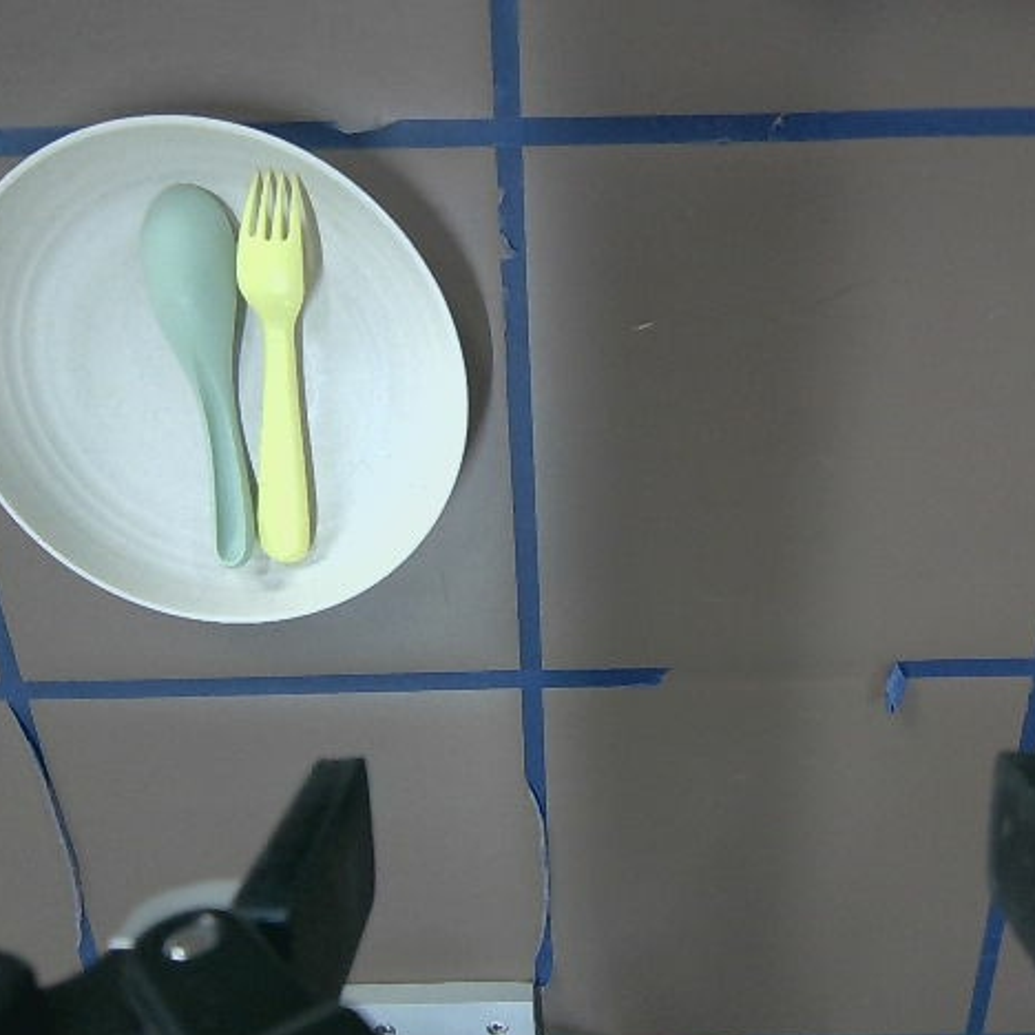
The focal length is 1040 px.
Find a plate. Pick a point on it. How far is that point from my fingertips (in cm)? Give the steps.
Where the fingertips would meet: at (678, 778), depth ≈ 15.9 cm
Plate: at (71, 403), depth ≈ 41.9 cm
Ahead = object depth - fingertip depth = 41.9 - 15.9 = 26.0 cm
Right of the fingertips ≈ -22.7 cm
Down from the fingertips ≈ -8.9 cm
Total distance = √(ahead² + right² + down²) = √(26.0² + (-22.7)² + (-8.9)²) = 35.6 cm
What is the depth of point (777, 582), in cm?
46.0
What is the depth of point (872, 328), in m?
0.415
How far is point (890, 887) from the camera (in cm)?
53.0
